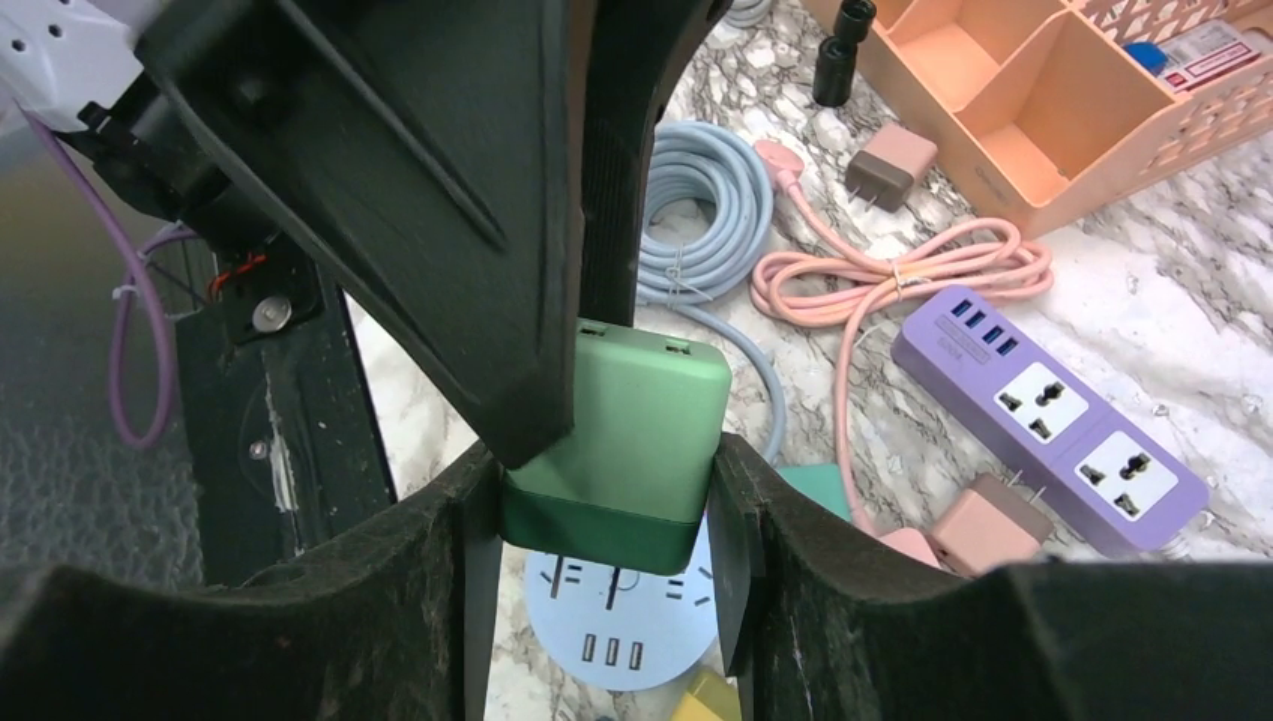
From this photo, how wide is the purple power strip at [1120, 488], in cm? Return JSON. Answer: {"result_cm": 5.7}
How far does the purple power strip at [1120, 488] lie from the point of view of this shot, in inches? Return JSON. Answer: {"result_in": 12.2}
